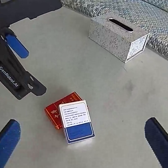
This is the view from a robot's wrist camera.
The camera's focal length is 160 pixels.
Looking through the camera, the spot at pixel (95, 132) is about 347 millimeters away.
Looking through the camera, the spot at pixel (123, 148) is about 322 millimeters away.
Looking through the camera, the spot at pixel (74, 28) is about 632 millimeters away.
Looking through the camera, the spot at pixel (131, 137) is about 341 millimeters away.
